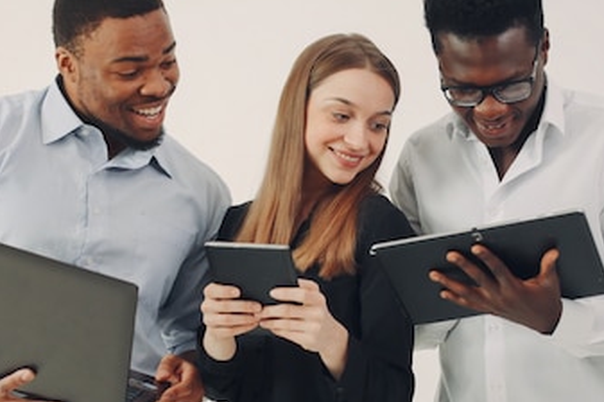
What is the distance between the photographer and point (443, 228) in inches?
90.4

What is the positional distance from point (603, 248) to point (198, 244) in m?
0.79

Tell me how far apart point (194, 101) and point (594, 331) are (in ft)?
7.69

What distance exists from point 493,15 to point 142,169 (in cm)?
74

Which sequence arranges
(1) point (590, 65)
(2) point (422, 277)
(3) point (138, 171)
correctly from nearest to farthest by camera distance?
(2) point (422, 277) → (3) point (138, 171) → (1) point (590, 65)

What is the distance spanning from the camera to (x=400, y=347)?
6.70 ft

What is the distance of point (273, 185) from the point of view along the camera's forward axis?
2.17 metres

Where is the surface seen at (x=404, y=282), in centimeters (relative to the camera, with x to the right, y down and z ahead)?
(17, 14, 201)

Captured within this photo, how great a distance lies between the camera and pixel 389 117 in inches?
85.6

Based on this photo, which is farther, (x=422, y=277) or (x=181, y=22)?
(x=181, y=22)

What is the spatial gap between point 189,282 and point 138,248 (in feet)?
0.53

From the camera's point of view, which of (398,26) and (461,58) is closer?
(461,58)

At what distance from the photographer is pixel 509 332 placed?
86.8 inches

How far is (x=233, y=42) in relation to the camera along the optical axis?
4138 millimetres

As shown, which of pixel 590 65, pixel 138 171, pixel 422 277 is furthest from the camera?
pixel 590 65

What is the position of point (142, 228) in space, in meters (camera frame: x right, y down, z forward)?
(-0.31, 0.05, 2.32)

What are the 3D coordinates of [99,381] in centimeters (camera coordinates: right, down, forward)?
(-34, 30, 200)

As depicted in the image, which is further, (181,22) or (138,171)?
(181,22)

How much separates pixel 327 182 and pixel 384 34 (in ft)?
6.31

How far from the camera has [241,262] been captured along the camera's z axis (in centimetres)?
192

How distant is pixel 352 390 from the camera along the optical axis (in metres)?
1.95

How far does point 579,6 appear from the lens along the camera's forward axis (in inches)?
153

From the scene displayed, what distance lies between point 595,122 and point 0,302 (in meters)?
1.09
